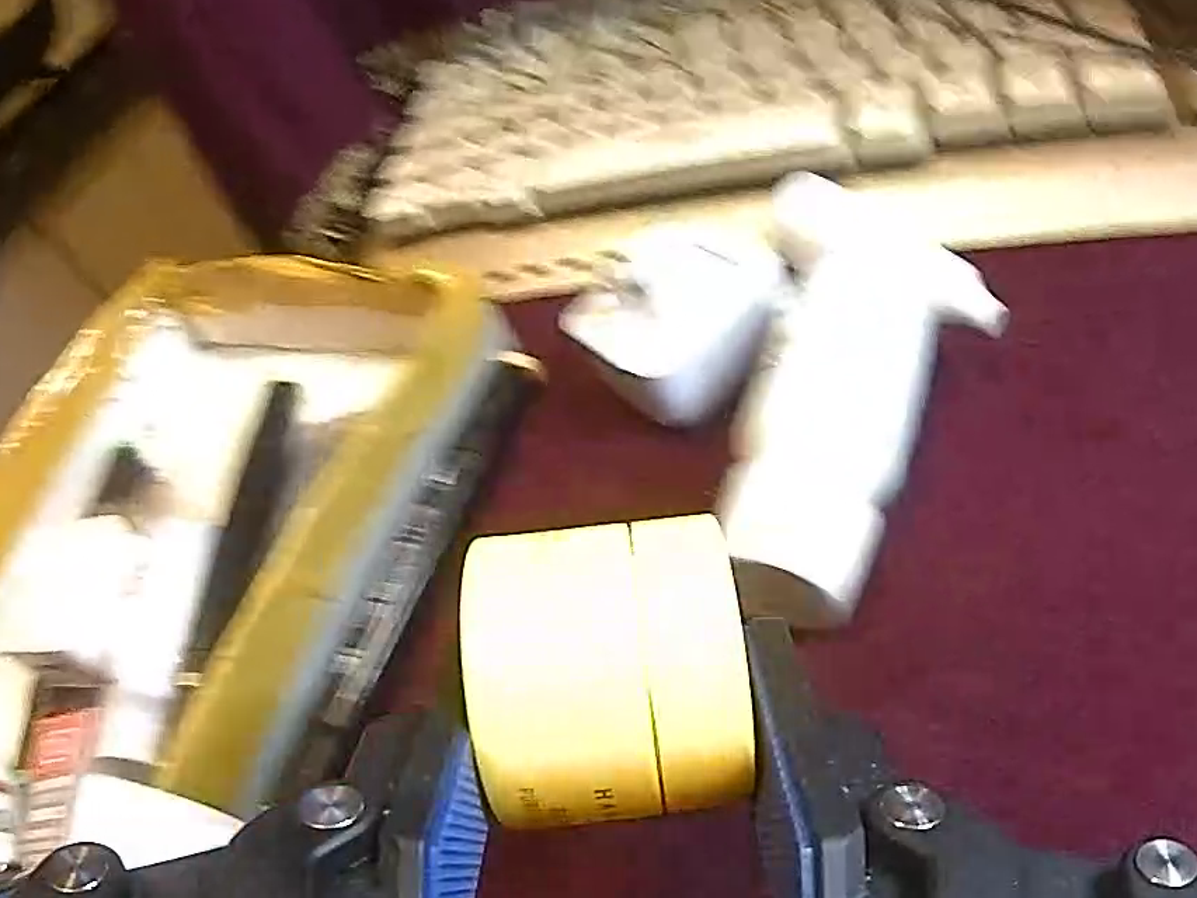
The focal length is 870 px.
The yellow tape roll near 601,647, when compared with the beige keyboard near 1077,51 in the photo, sits on the left.
Left/right direction to push the white spray bottle to the yellow tape roll: left.
toward the white spray bottle, the camera-relative depth direction for the yellow tape roll: farther
toward the yellow tape roll, the camera-relative depth direction for the beige keyboard near 1077,51: closer
Looking at the image, the yellow tape roll is positioned relative to the white spray bottle in this vertical direction: down.
